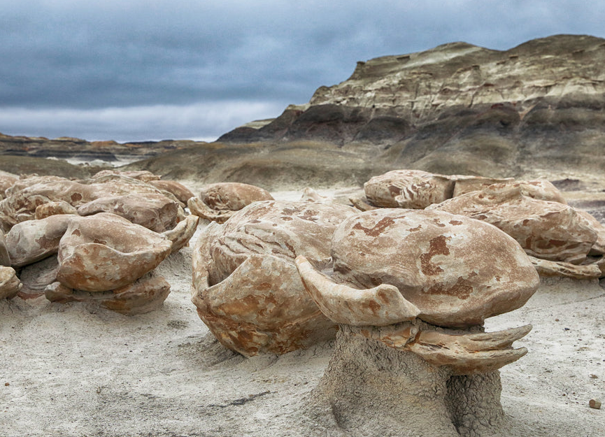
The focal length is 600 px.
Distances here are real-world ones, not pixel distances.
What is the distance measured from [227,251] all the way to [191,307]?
2.18m

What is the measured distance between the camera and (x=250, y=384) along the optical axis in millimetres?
3945

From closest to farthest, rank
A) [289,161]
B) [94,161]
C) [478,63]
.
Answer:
[289,161] < [478,63] < [94,161]

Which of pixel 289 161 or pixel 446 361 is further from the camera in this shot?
pixel 289 161

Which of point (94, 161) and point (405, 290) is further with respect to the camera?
point (94, 161)

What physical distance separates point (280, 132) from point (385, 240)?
1680 inches

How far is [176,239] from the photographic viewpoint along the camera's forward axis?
6.98 m

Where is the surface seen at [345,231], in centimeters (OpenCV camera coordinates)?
(25, 7, 347)

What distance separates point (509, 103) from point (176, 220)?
28925 millimetres

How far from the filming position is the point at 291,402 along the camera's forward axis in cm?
354

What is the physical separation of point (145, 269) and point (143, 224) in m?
1.76

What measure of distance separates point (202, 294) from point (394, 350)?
5.35ft

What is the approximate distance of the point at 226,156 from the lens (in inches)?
1349

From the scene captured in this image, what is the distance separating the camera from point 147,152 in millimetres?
72677

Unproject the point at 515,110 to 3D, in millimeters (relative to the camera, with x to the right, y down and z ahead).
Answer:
(11619, -5865, 32566)

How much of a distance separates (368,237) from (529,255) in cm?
450

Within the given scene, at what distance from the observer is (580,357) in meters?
4.84

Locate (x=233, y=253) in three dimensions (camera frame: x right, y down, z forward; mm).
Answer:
(-500, 253, 4337)

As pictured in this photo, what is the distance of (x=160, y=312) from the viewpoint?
5.97 m

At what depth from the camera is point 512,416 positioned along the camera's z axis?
11.3ft

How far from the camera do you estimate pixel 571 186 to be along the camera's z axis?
878 inches

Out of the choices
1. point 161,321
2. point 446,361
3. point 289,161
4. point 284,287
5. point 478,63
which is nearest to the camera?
point 446,361
